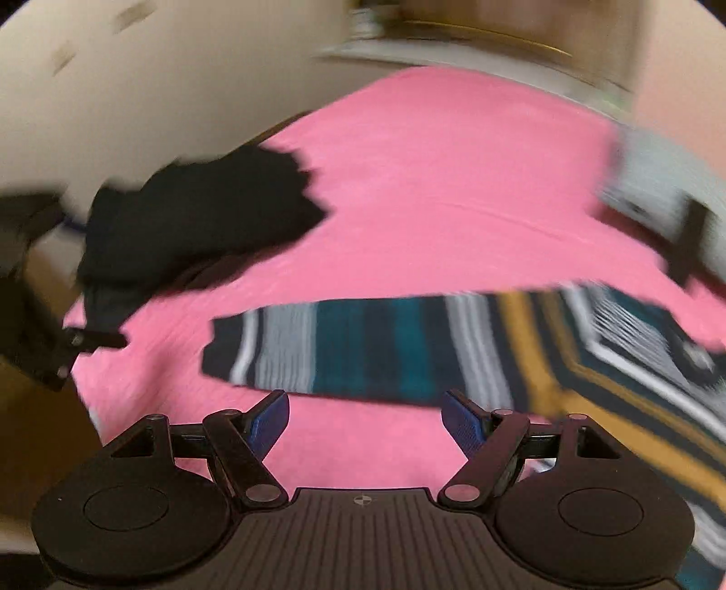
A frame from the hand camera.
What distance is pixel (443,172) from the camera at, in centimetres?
Around 58.6 centimetres
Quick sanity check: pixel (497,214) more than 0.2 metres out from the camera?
Yes
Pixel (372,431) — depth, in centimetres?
Around 34.4 centimetres
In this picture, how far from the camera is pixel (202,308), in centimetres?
Around 44.9 centimetres
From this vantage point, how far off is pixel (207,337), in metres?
Around 0.422 metres
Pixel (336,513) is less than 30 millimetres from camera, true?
No
